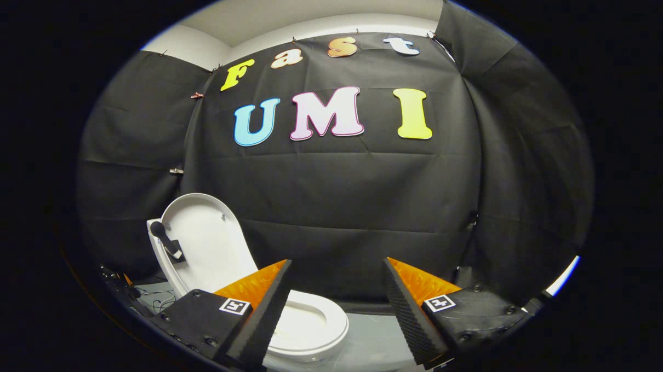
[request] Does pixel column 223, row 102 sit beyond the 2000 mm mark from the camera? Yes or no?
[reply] No
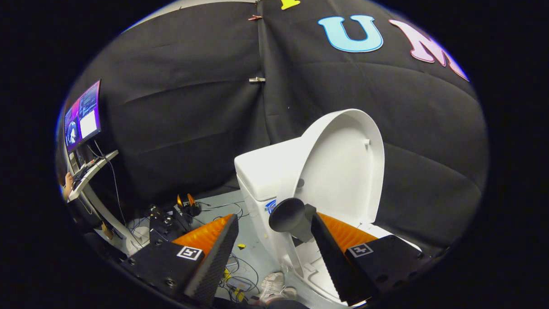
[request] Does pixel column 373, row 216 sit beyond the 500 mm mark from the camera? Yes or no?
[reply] No
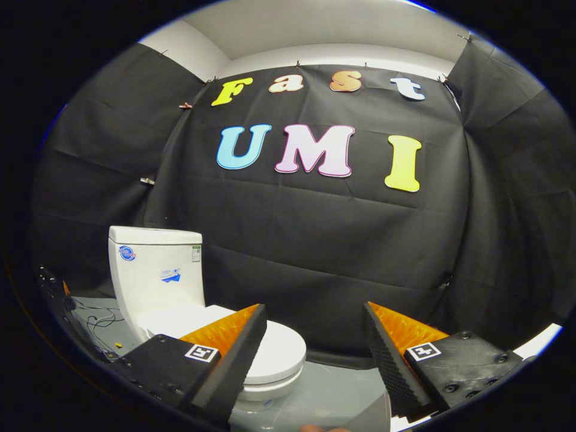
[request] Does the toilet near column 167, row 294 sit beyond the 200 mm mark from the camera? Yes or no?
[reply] Yes
